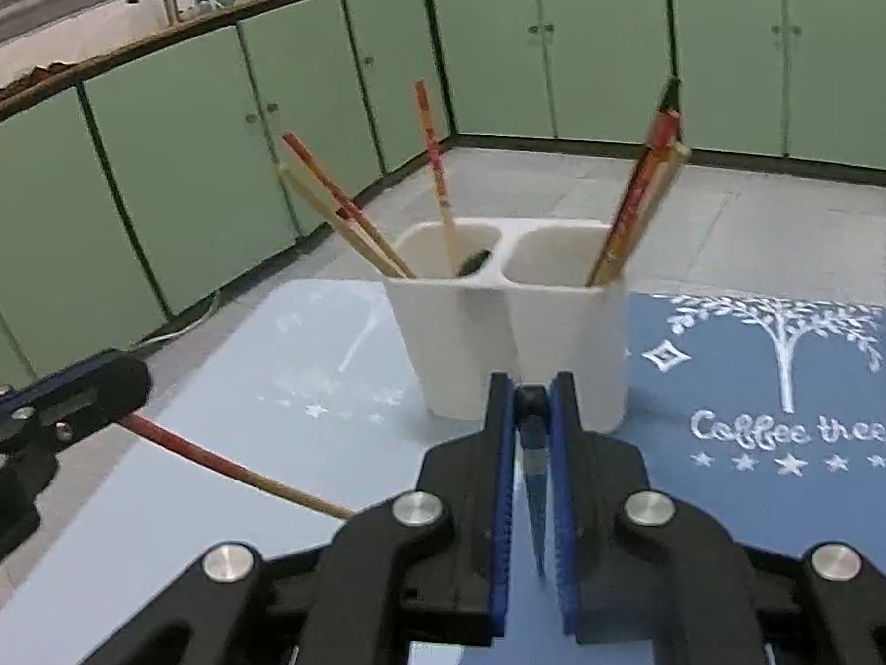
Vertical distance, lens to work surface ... 30.1cm
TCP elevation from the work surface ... 20.6cm
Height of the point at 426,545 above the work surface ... 23.4cm
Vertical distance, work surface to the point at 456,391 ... 3.0cm
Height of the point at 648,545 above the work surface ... 22.9cm
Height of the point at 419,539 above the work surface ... 23.5cm
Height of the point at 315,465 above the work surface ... 0.0cm
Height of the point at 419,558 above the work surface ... 23.3cm
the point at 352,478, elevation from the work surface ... 0.0cm
